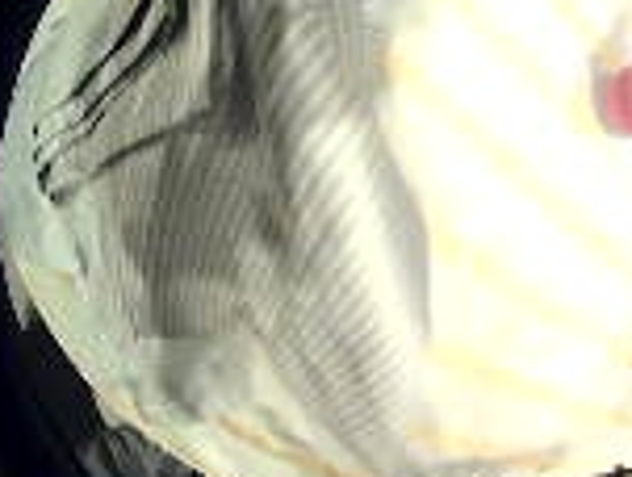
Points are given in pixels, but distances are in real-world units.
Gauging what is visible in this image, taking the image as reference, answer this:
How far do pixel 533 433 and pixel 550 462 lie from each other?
0.168ft

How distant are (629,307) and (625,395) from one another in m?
0.097

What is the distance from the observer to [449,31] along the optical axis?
0.176 m

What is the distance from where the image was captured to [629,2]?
142mm

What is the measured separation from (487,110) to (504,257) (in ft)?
0.313

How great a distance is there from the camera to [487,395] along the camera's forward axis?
0.215m

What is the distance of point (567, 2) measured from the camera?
0.510 ft

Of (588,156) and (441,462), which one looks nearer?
(588,156)

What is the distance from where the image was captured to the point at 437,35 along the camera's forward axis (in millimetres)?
177

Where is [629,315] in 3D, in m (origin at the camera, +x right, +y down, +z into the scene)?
(0.237, 0.079, 0.192)

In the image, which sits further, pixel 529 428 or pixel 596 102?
pixel 529 428

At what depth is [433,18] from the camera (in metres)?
0.176

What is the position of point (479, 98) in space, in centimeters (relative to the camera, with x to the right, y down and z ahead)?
(9.4, -8.6, 18.0)

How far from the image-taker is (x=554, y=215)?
185 mm

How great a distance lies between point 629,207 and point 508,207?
10.7 centimetres

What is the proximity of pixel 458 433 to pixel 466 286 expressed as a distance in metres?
0.120

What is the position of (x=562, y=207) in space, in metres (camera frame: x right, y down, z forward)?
(0.159, -0.017, 0.184)

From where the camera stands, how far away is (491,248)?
195 millimetres

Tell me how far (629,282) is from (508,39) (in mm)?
215

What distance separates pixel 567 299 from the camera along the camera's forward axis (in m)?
0.195
